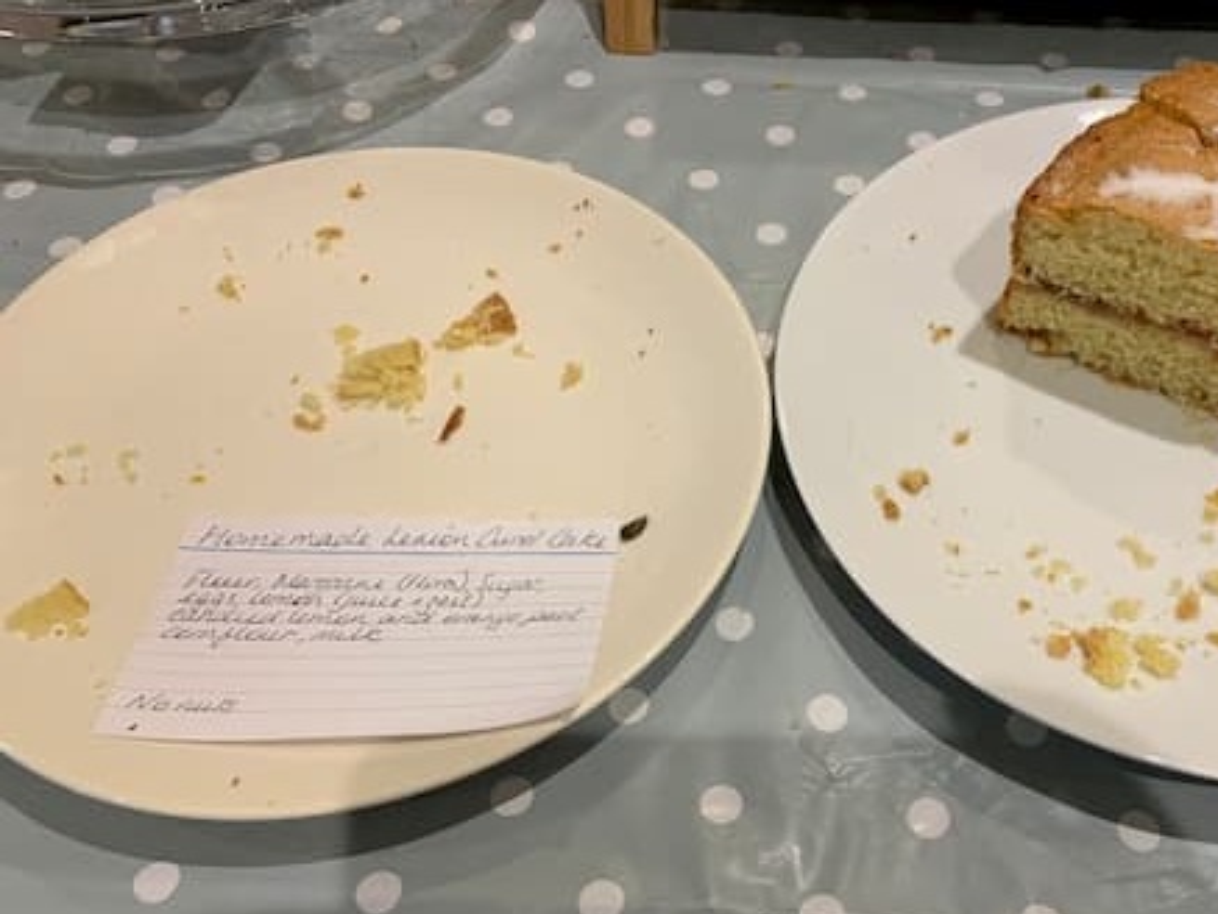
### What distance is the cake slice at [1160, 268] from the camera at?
About 61.8 cm.

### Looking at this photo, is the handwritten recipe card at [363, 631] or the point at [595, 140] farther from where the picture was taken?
The point at [595, 140].

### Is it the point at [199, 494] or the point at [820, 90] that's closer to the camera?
The point at [199, 494].

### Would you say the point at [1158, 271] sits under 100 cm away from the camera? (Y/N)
Y.

